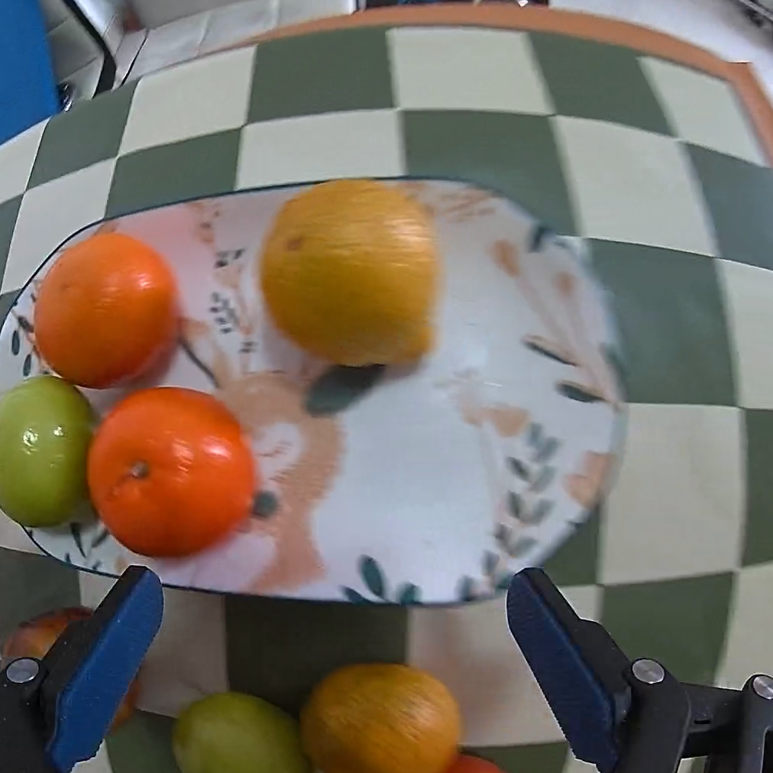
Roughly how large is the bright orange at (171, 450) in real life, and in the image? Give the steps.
Real span: about 5.7 cm
Edge pixels: (171, 388), (171, 556)
Span in pixels = 556 - 388 = 168 px
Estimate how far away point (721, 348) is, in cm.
16.0
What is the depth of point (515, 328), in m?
0.17
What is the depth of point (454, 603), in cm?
15.0
